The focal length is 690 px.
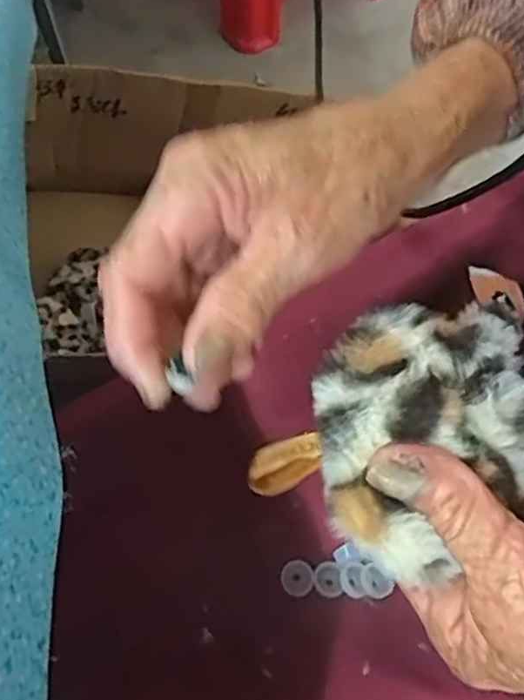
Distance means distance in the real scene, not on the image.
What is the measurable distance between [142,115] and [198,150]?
2.347 feet

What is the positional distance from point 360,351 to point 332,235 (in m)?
0.044

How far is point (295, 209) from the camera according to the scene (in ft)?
0.712

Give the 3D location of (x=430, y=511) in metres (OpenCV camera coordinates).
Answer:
(0.051, 0.049, 0.216)

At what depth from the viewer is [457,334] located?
23.1 centimetres

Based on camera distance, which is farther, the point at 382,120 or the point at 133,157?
the point at 133,157

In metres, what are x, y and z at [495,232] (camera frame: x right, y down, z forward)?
(0.118, -0.060, 0.345)

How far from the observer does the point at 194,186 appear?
0.216 meters

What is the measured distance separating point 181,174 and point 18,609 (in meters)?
0.133

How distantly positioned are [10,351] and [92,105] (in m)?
0.719

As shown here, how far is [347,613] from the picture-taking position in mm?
349

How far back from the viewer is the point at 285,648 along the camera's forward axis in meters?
0.331

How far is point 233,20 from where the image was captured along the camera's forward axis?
1227mm

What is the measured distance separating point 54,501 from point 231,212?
104 millimetres

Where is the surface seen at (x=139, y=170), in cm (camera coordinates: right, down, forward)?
(-17.8, -26.3, 98.0)

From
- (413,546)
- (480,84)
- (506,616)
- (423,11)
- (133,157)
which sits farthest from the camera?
(133,157)

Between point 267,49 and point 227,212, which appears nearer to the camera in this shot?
point 227,212

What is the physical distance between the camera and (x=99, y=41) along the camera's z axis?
50.16 inches

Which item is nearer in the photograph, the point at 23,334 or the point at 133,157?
the point at 23,334

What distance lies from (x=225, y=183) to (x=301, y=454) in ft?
0.316

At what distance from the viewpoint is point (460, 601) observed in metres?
0.221

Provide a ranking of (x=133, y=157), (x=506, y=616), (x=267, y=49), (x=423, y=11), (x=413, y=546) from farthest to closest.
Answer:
1. (x=267, y=49)
2. (x=133, y=157)
3. (x=423, y=11)
4. (x=413, y=546)
5. (x=506, y=616)

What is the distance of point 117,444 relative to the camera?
64.6 centimetres
